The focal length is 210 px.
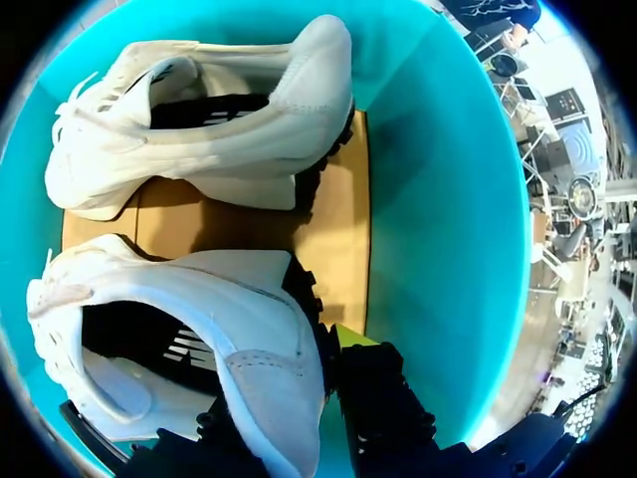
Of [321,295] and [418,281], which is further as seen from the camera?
[321,295]

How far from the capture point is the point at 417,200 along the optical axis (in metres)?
0.12

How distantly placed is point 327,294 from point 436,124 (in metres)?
0.15

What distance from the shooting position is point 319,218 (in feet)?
0.56

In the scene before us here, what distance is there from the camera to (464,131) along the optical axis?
0.243ft

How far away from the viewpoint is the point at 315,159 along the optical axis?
11.1cm

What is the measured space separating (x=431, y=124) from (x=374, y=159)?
76 mm

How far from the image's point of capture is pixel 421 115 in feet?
0.34

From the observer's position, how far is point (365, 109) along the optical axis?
177mm

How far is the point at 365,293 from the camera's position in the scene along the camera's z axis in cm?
17.8

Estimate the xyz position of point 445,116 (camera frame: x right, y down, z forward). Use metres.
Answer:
(0.071, -0.071, 0.084)

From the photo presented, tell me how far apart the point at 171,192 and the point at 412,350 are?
21.5 cm

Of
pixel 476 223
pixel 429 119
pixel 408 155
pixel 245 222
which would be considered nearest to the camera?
pixel 476 223

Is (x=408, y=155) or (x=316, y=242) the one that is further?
(x=316, y=242)

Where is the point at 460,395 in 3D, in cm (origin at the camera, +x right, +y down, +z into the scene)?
(7.0, 7.4, 6.4)

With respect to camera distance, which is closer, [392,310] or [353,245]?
[392,310]

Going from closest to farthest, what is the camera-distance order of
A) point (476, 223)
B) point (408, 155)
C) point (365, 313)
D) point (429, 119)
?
point (476, 223), point (429, 119), point (408, 155), point (365, 313)

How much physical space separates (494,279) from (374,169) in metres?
0.14

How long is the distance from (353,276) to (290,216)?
0.07 m

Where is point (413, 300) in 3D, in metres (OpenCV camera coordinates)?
(0.060, 0.035, 0.118)

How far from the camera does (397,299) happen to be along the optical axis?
0.444 ft

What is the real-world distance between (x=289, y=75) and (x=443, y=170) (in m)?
0.09

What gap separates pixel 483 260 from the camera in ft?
0.23
